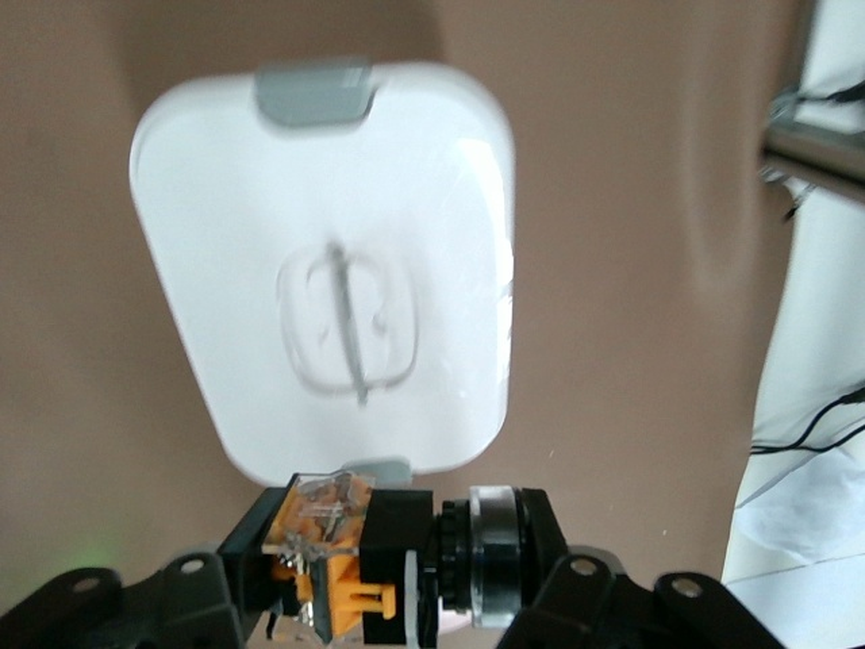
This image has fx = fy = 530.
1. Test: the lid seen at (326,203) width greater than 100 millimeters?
yes
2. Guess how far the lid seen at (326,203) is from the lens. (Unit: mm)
approx. 329 millimeters
